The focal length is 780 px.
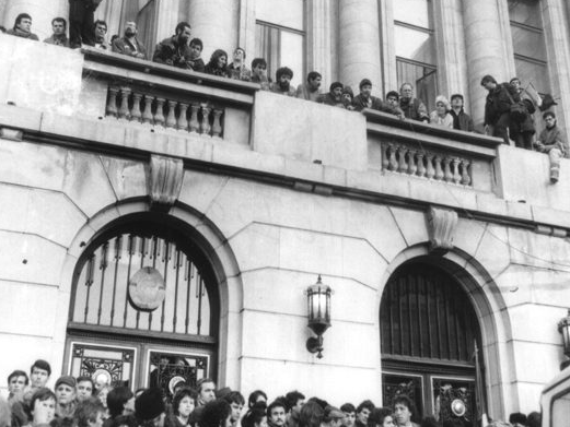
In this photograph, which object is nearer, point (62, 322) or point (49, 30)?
point (62, 322)

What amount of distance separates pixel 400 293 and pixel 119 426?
7992mm

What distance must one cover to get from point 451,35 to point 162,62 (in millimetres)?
10612

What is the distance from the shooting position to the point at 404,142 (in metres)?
13.5

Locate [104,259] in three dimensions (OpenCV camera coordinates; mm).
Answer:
(-2604, 662, 11329)

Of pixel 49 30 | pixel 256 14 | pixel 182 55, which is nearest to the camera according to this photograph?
pixel 182 55

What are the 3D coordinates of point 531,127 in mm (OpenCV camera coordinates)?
(4755, -1669, 14946)

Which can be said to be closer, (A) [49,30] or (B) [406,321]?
(B) [406,321]

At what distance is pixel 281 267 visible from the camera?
38.0ft

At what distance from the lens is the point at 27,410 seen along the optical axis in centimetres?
753

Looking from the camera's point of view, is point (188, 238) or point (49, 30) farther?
point (49, 30)

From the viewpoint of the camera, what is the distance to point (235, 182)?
38.6 ft

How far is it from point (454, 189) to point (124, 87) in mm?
5752

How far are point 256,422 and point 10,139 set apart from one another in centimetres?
524

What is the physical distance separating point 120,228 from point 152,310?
128 cm

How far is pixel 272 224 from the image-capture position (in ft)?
38.6

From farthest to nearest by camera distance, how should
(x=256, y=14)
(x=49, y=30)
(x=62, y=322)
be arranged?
1. (x=256, y=14)
2. (x=49, y=30)
3. (x=62, y=322)

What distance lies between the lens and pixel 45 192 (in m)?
10.6

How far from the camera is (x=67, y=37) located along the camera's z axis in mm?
13456

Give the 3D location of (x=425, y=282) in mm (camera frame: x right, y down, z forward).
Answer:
(2408, 1185, 13404)

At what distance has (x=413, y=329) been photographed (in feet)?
43.0

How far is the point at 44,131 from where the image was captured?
35.0 feet

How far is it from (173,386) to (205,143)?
3.54 metres
